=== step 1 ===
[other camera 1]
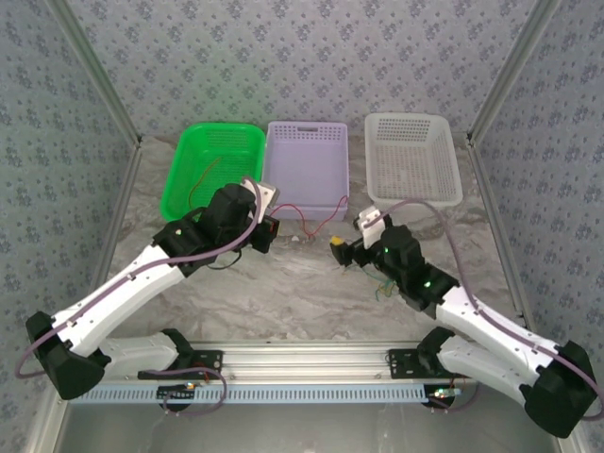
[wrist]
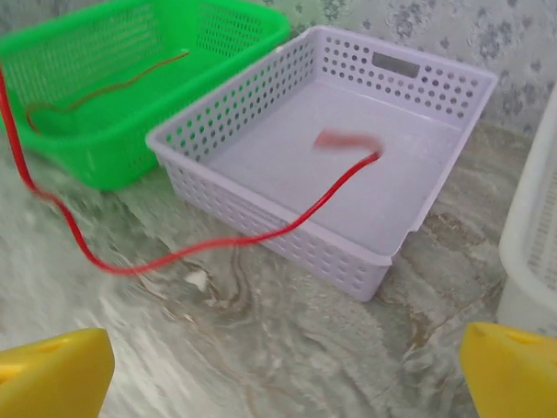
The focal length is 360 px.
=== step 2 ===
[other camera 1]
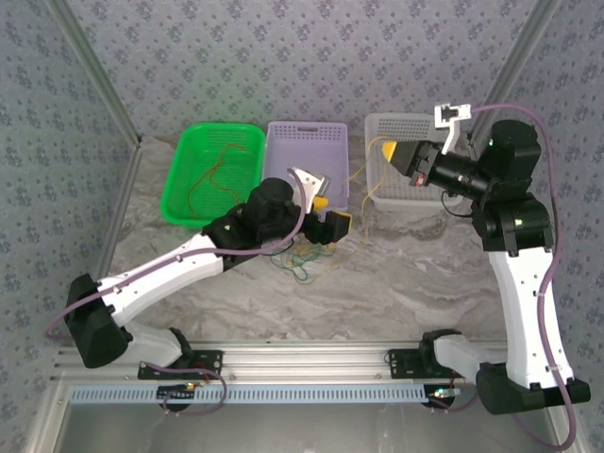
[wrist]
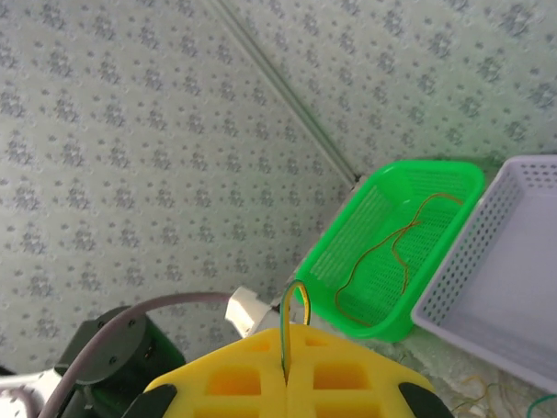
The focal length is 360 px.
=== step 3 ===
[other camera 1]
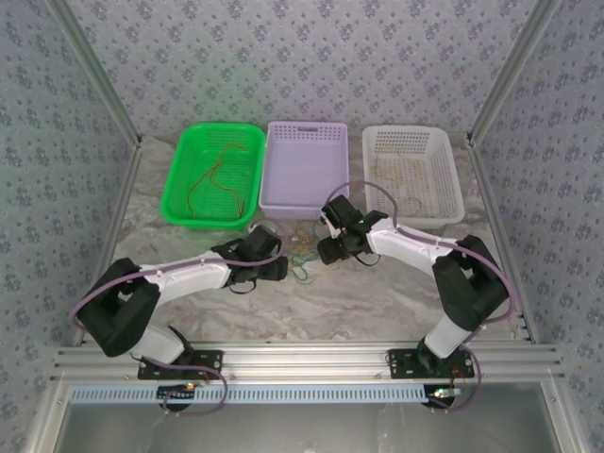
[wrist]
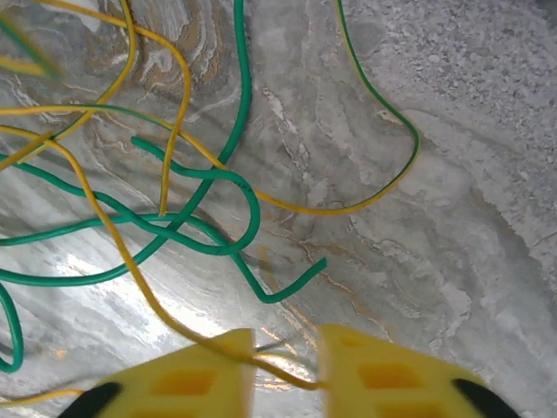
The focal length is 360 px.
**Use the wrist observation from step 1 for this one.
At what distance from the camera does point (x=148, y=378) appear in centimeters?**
27.4

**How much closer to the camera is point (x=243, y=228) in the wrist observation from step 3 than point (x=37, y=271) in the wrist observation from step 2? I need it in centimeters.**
57.5

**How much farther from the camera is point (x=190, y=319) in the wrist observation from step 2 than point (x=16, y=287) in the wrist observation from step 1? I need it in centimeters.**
54.5

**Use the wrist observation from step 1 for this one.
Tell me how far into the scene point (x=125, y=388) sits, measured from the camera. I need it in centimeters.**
26.9

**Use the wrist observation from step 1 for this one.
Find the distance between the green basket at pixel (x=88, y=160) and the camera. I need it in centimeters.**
33.3

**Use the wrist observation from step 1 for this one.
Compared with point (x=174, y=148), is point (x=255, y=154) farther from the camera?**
yes

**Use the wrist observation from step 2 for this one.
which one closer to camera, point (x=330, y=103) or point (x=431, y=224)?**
point (x=431, y=224)

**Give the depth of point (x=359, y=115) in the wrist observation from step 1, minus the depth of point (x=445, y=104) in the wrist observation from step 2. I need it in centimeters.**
-16.4

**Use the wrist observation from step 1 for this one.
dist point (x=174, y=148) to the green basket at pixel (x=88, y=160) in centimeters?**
8.1

